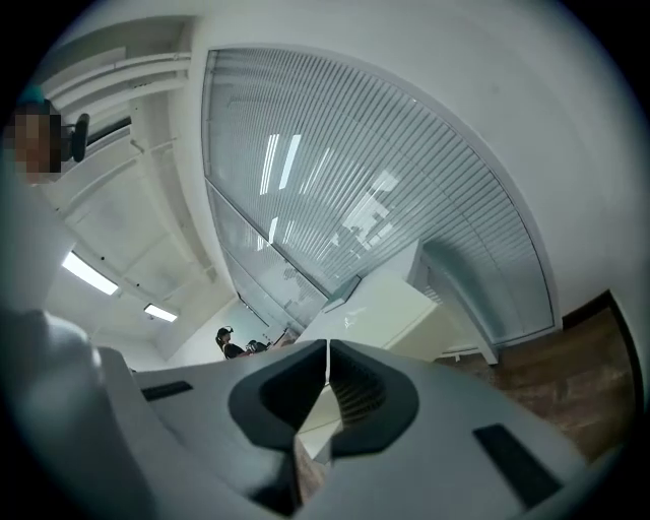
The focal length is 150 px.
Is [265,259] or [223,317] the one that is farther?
[223,317]

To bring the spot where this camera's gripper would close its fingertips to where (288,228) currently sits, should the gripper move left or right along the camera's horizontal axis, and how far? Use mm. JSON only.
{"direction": "left", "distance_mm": 213}

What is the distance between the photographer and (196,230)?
257.0cm

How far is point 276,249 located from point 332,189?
663mm

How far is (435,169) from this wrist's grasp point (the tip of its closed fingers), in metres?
0.486

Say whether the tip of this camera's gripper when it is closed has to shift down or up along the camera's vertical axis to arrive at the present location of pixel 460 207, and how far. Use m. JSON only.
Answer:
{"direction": "up", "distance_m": 0.205}

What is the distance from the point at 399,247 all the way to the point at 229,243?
194.1cm

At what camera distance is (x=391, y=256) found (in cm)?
58.7

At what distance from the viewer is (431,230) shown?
0.435 metres

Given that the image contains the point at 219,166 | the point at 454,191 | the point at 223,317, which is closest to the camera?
the point at 454,191

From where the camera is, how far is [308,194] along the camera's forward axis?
2.122ft

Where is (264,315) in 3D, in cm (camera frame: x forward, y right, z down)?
(318.8, -138.9, 122.3)

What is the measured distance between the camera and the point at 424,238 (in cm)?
46.6

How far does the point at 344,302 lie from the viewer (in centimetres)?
63.9

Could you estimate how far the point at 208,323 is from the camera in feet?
11.222

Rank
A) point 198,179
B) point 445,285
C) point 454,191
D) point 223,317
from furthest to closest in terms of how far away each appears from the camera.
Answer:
point 223,317 > point 198,179 > point 445,285 > point 454,191

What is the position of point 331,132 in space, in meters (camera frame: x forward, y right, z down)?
(0.429, 0.016, -0.432)

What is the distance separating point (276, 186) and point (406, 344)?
32.60 inches

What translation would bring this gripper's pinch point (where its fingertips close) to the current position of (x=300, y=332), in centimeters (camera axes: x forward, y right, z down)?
(215.1, -41.0, 107.4)

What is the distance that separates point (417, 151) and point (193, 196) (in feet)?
8.394

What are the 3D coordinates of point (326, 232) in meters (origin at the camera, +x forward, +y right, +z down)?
(0.719, -0.001, -0.136)

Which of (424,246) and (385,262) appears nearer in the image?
(424,246)

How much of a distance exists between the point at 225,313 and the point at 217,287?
781 millimetres

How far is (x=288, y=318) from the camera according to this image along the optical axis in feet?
6.739

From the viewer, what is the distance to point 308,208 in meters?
0.697

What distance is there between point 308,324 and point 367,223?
1.494 meters

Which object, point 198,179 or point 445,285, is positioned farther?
point 198,179
